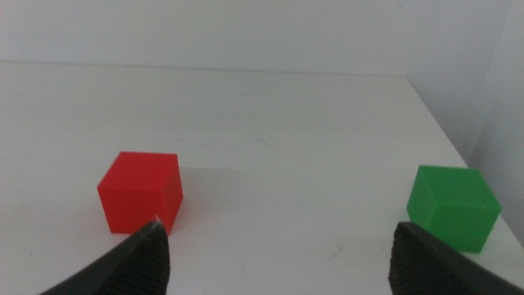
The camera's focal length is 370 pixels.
(1) From the tips of the fingers, how far is it to the red cube at (141, 183)? Give it in cm. Just the number.
Solution: 20.4
(2) Is the green cube at (453, 207) sitting left or right of the fingertips?
Solution: right
(3) tcp to the green cube at (453, 207) along the approach axis, how far
Give it in cm. Just the number.
Solution: 15.1
